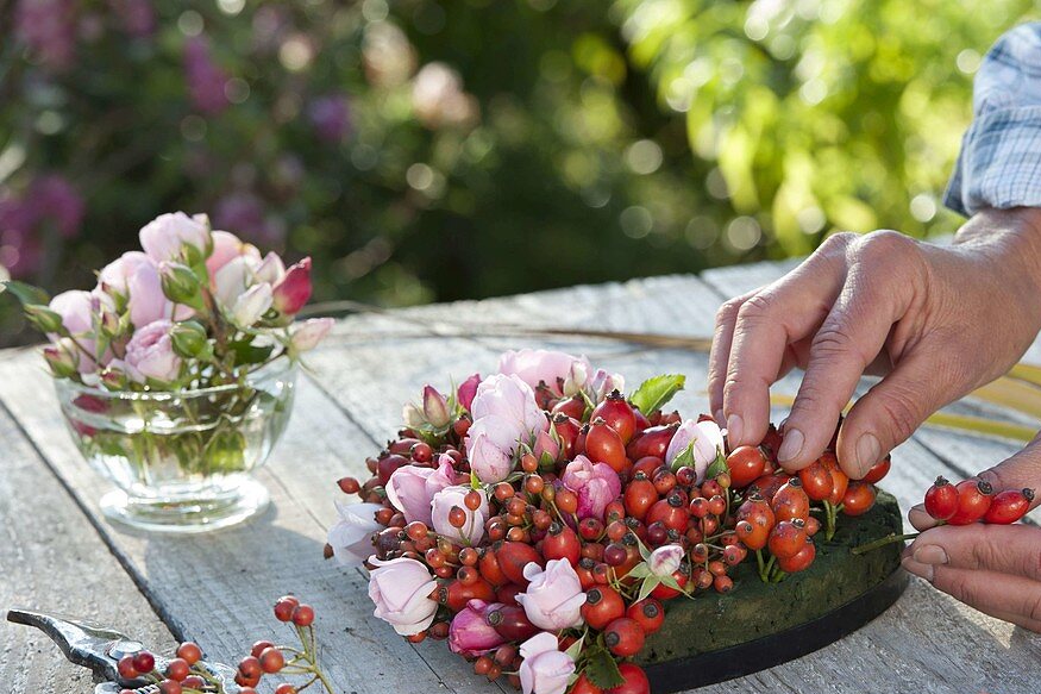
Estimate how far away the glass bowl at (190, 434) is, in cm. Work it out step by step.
Endpoints: (54, 386), (295, 386)
Actual size ≈ 10.3 cm
Size in pixels = 295 - 54 = 241 px
Focal length ≈ 2890 px
Distance from the camera = focal length * actual size / size in pixels = 2890 * 10.3 / 241 = 123.5 cm
